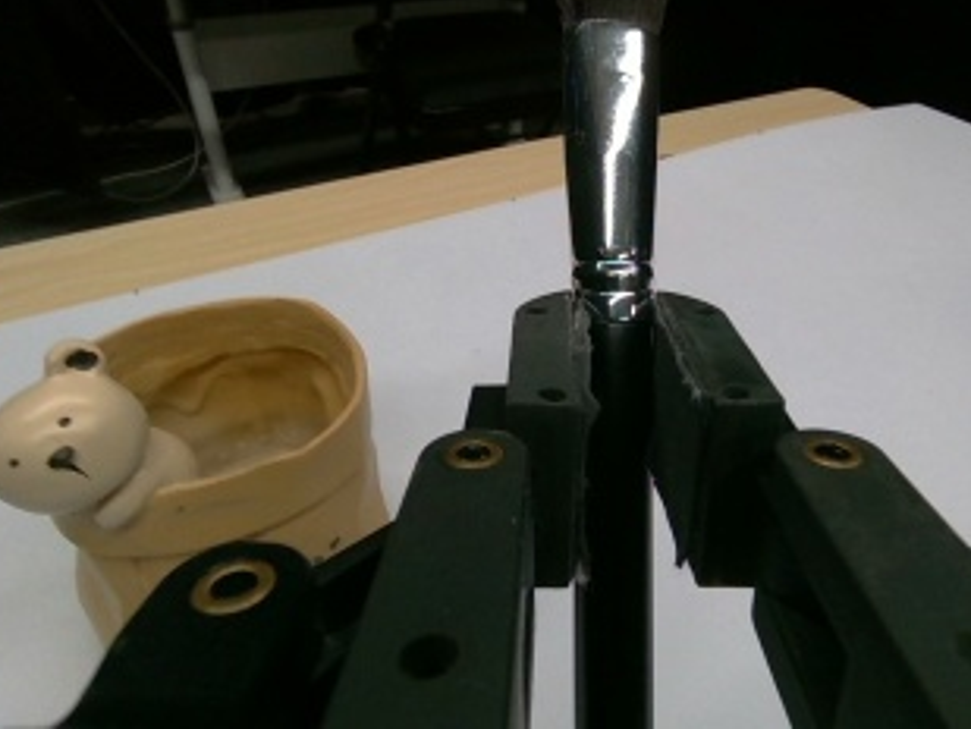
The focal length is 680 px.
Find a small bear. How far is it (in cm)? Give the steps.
Location: (67, 454)
Endpoints: (6, 401), (118, 529)
Size in the image = √((118 − 6)² + (529 − 401)²) = 170 px
True size ≈ 3.2 cm
Distance = focal length × true size ÷ size in the image = 680 × 3.2 ÷ 170 = 12.8 cm
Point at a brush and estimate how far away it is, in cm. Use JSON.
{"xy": [611, 7], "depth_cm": 9.2}
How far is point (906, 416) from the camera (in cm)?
28.6
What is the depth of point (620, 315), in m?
0.091
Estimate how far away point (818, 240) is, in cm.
38.7
